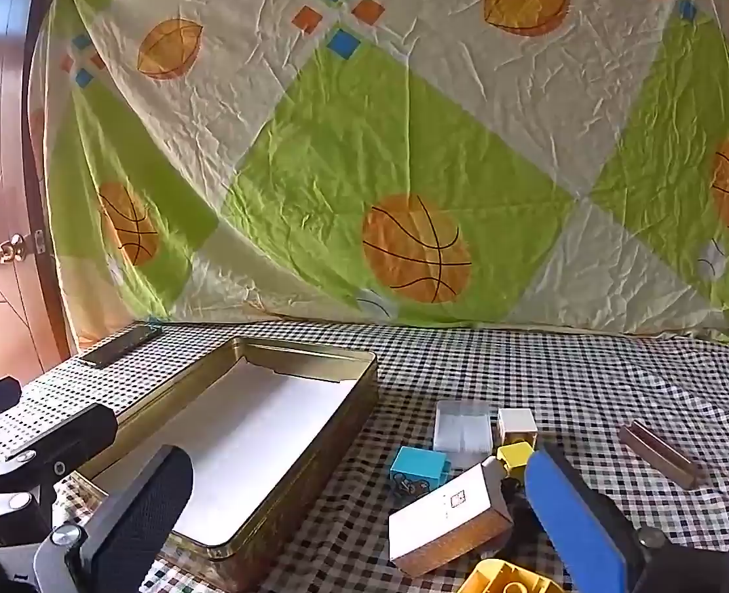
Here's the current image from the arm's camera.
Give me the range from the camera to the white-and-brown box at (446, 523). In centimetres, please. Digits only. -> 20.8
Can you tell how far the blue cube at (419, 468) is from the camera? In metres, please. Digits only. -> 0.281
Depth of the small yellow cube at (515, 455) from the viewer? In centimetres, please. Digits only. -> 29.4
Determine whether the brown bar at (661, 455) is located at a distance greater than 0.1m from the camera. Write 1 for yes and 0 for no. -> 1
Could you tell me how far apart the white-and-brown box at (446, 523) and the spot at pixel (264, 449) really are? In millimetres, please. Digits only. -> 200
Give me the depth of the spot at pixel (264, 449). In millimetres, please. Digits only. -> 348
